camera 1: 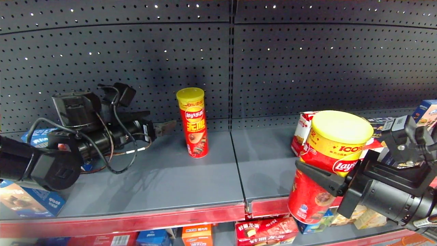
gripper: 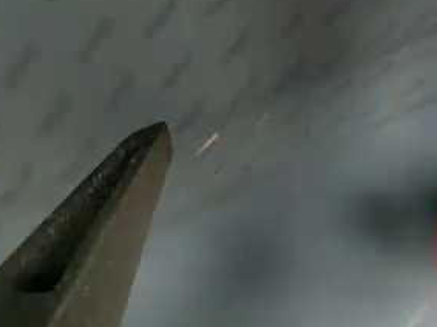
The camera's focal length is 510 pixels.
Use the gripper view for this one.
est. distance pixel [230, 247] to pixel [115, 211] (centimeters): 15.8
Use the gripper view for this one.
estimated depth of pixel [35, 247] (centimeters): 9.2
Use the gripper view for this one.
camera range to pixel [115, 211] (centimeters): 9.9
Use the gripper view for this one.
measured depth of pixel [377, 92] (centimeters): 26.7
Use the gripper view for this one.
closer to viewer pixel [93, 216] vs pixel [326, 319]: pixel [93, 216]
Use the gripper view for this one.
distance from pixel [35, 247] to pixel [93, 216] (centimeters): 1.1
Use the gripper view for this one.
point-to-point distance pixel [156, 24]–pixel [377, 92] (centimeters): 13.2
